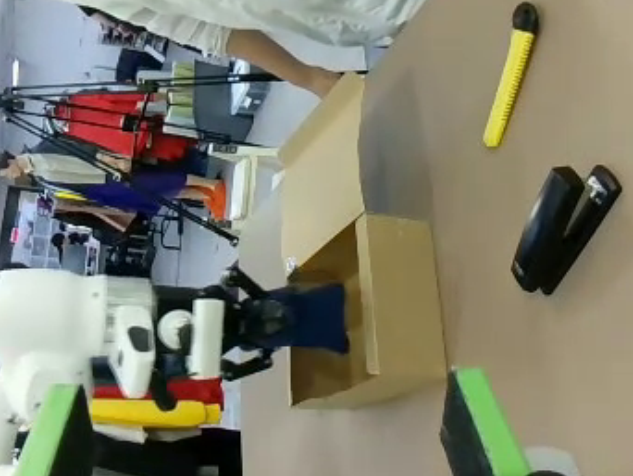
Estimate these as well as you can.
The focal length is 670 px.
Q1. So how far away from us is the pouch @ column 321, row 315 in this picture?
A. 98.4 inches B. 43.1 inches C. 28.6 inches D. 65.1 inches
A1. C

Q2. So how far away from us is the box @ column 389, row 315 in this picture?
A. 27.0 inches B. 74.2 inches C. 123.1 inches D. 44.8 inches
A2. A

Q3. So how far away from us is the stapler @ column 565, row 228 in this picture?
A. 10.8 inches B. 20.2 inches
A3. B

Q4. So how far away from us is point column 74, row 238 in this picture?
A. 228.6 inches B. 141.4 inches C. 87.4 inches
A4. A

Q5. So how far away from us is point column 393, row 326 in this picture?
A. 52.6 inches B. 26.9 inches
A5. B

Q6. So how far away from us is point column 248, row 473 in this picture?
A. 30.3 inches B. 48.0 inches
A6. B

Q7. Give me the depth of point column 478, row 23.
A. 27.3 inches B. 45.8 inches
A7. A

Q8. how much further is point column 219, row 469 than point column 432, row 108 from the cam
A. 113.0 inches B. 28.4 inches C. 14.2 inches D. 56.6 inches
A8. D

